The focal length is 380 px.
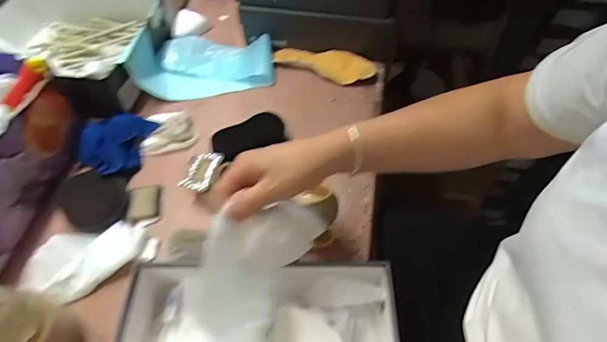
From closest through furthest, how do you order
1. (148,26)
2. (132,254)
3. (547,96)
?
(547,96) → (132,254) → (148,26)

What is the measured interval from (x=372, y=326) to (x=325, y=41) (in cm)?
52.1

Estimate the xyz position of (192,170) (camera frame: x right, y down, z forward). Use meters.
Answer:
(-0.171, -0.001, 0.593)

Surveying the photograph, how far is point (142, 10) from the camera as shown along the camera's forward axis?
782mm

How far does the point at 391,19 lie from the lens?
697mm

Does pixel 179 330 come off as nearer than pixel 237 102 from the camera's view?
Yes

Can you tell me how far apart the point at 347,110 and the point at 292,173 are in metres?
0.36

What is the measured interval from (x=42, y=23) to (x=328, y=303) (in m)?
0.84

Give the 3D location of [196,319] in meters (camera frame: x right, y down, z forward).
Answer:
(-0.131, 0.182, 0.469)

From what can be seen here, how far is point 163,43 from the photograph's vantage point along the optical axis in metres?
0.74

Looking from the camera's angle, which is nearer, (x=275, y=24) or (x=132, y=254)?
(x=132, y=254)

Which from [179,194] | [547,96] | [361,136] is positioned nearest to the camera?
[547,96]

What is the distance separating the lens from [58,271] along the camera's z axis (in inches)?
19.77

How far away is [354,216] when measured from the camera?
579 millimetres

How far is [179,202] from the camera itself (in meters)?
0.59

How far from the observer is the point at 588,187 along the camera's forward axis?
0.25 meters

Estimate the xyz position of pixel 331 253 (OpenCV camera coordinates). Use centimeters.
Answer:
(3.9, 11.8, 54.7)

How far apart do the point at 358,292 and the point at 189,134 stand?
0.39m

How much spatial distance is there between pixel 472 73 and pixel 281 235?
3.424 ft

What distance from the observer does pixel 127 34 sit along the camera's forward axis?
2.502 ft

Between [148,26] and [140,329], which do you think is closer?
[140,329]

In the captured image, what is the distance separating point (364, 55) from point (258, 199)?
0.48 m

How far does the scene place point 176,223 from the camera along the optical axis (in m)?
0.56
